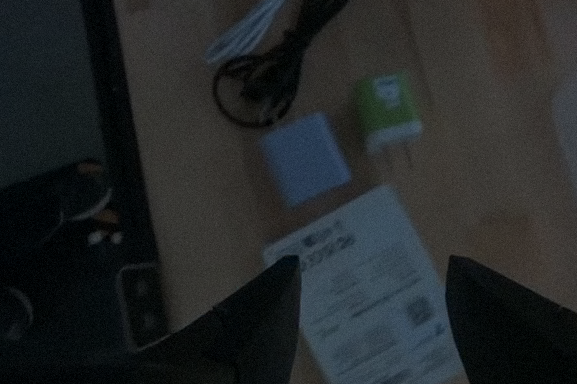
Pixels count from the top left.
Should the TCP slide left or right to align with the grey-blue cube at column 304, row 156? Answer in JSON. {"answer": "left"}
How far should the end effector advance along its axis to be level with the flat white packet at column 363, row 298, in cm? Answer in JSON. {"answer_cm": 10.5}
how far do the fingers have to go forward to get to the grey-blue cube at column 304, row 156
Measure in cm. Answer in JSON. {"answer_cm": 13.1}
